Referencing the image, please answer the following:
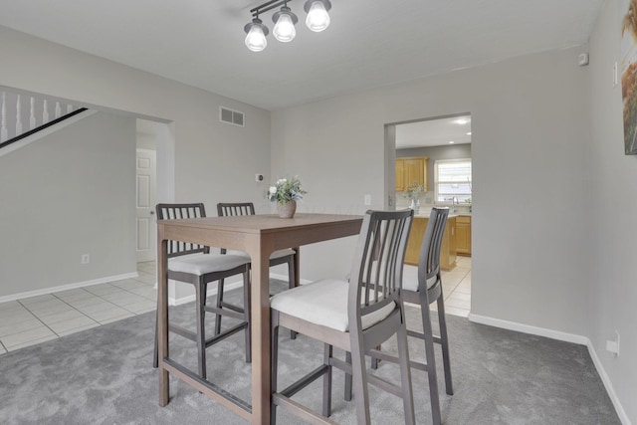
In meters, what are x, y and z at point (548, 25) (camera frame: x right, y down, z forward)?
(1.62, -1.32, 2.25)

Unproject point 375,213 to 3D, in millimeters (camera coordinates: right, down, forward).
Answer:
(204, 4, 1141)

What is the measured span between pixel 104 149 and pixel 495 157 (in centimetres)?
469

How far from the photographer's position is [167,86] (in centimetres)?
329

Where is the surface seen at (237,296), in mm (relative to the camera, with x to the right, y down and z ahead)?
(-926, 954, 3646)

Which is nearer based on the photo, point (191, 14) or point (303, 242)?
point (303, 242)

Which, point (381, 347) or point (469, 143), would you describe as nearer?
point (381, 347)

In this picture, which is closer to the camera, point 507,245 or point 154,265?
point 507,245

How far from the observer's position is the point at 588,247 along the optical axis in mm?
2445

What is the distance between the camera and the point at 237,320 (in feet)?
9.71

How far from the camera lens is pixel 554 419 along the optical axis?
1595mm

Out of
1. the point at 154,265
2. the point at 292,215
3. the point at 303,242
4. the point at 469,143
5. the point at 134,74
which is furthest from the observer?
the point at 469,143

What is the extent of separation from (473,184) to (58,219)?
4686mm

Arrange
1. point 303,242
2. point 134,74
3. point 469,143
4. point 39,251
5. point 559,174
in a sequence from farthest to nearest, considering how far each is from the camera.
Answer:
point 469,143, point 39,251, point 134,74, point 559,174, point 303,242

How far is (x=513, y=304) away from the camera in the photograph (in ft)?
9.07

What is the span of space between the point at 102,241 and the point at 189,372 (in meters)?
3.55

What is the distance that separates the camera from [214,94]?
3738 mm

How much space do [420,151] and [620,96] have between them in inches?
229

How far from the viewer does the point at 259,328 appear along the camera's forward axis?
1271mm

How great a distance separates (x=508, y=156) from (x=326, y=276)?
2.37 metres

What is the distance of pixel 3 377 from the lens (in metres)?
1.96

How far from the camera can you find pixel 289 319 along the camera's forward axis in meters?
1.30

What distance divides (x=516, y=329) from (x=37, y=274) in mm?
5040
